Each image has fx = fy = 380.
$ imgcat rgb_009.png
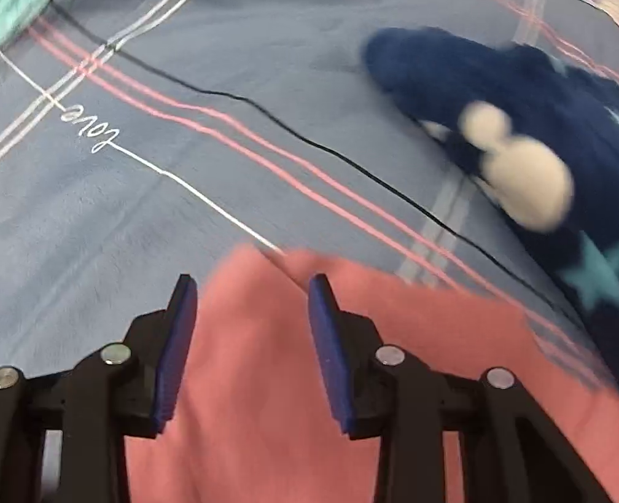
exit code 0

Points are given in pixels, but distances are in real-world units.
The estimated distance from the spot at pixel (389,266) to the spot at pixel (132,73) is 25 centimetres.
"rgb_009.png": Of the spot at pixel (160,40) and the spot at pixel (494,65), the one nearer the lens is the spot at pixel (494,65).
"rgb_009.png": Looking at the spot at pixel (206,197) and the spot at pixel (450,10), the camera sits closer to the spot at pixel (206,197).
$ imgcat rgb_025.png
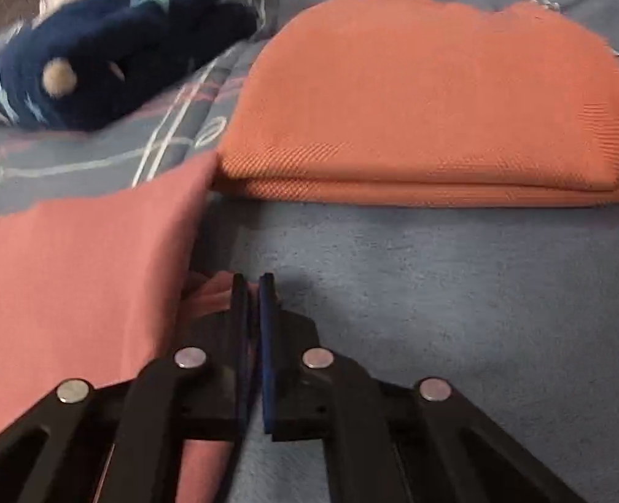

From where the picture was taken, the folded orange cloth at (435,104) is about 13 centimetres away.
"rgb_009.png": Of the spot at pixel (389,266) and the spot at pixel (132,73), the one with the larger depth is the spot at pixel (132,73).
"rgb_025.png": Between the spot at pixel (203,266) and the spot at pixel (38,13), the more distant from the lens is the spot at pixel (38,13).
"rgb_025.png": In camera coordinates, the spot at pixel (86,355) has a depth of 12 centimetres.
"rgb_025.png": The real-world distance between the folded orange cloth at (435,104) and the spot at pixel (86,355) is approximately 16 centimetres.
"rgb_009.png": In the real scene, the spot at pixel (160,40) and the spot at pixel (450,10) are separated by 30 centimetres, point to point.
